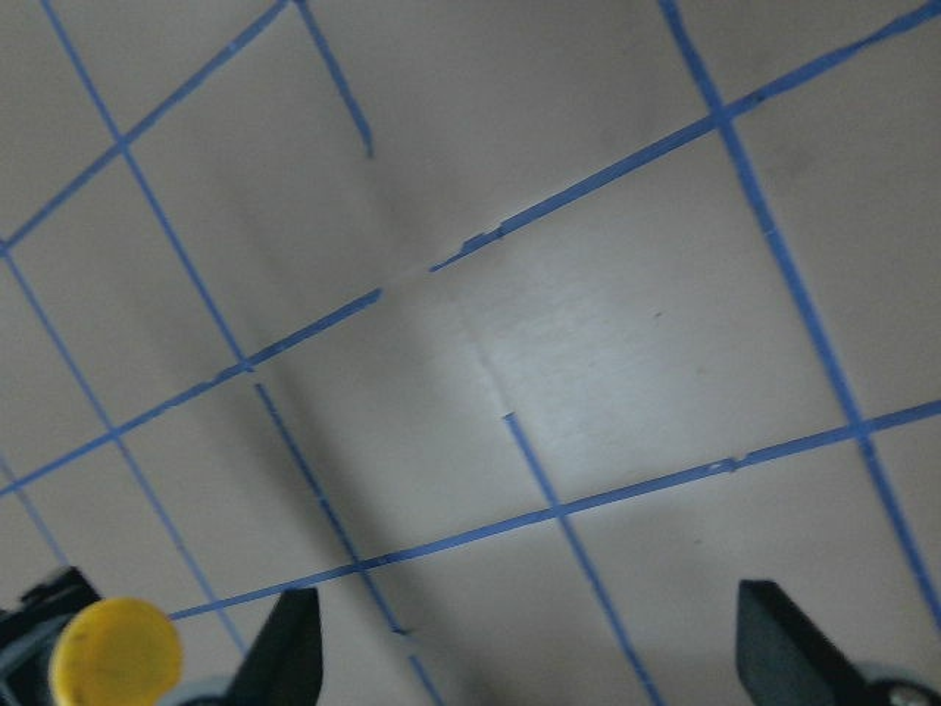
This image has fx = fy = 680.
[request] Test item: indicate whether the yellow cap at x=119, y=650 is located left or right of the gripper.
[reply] Left
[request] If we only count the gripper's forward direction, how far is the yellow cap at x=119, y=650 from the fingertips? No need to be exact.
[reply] 9 cm
